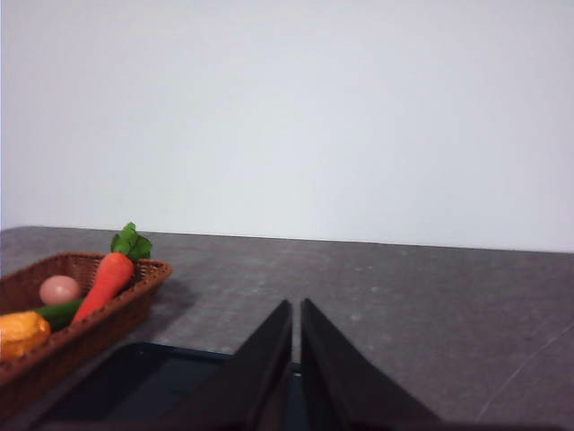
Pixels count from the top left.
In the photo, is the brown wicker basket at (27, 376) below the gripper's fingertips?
yes
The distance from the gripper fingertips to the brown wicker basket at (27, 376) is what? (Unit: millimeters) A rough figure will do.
349 millimeters
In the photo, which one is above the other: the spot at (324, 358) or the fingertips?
the fingertips
